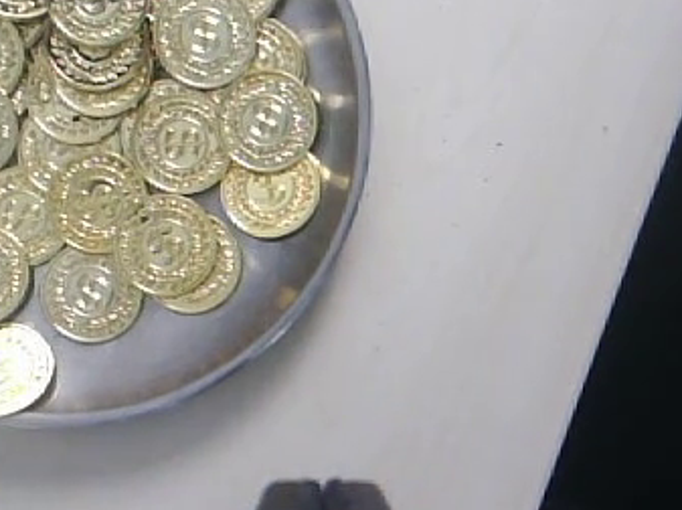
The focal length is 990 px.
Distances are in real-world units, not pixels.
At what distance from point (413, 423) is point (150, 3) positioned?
0.165 meters

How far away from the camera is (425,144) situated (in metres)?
0.338

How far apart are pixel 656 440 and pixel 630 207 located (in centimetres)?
19.7

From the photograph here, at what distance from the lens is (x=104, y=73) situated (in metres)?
0.331

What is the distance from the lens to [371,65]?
340 mm

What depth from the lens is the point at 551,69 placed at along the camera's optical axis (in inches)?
13.37

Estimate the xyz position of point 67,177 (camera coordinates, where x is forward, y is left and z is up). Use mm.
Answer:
(333, 91, 26)

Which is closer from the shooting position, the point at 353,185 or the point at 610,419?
the point at 353,185

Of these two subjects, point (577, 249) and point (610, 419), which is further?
point (610, 419)

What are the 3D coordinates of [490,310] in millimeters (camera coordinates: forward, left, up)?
(334, -50, -19)

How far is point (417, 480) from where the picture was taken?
0.329m

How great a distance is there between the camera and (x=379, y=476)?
329mm

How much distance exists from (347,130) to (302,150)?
0.016m

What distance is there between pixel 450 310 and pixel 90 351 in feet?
0.397

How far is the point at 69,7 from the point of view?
0.331m

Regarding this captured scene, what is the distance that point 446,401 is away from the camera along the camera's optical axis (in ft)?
1.086
